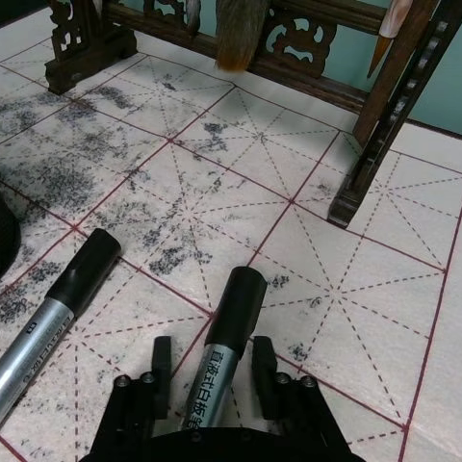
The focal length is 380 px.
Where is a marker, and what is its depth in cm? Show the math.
Position in the image: (69, 295)
Edges: (12, 344), (40, 365)
Size in the image = √((40 − 12)² + (365 − 344)²) = 35 px
Real size ≈ 1.6 cm
Depth = focal length × real size / size in the image = 380 × 1.6 / 35 = 17.4 cm
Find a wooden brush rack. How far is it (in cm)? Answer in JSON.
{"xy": [97, 42], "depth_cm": 32.5}
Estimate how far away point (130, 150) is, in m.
0.28
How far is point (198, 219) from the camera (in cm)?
23.8
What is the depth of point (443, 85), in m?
0.30
